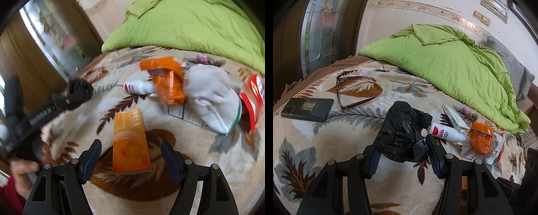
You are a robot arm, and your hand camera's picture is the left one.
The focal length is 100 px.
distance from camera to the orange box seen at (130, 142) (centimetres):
14
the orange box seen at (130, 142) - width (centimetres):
5
